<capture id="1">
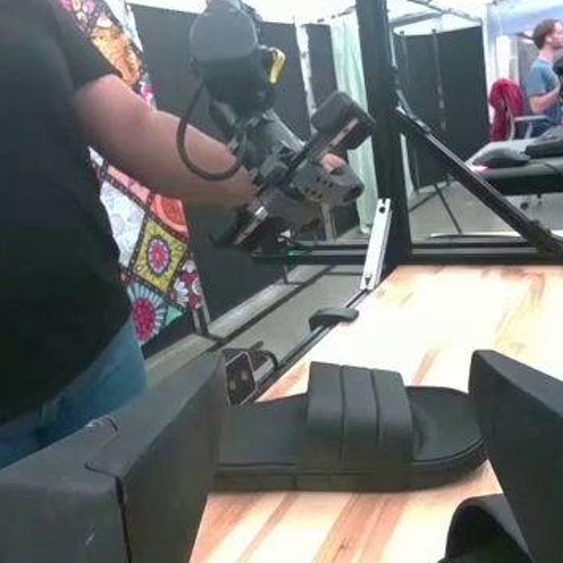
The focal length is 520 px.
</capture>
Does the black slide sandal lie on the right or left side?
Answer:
right
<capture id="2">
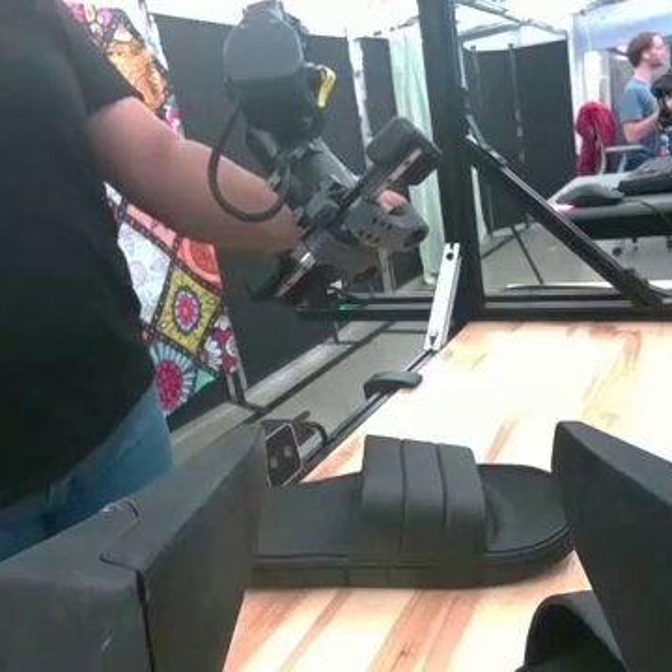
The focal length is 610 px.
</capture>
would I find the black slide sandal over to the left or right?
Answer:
right
